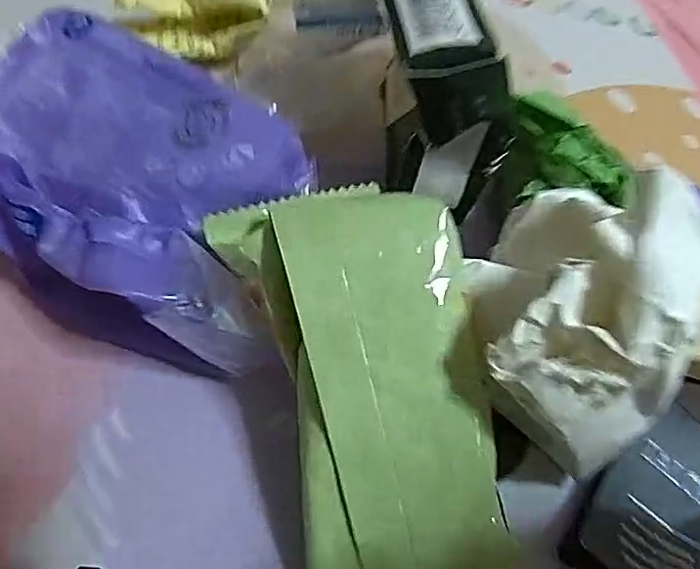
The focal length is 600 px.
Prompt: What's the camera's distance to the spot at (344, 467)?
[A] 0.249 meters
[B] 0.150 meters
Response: B

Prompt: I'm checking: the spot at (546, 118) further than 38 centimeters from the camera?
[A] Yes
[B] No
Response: B

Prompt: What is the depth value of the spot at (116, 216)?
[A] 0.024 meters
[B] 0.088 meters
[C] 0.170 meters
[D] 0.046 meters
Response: C

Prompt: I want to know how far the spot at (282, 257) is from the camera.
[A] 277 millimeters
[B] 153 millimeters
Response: B

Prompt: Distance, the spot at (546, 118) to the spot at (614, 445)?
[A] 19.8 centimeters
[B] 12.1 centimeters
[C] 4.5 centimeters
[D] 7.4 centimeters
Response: B

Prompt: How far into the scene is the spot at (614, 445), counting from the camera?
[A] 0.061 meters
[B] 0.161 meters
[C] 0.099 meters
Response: B

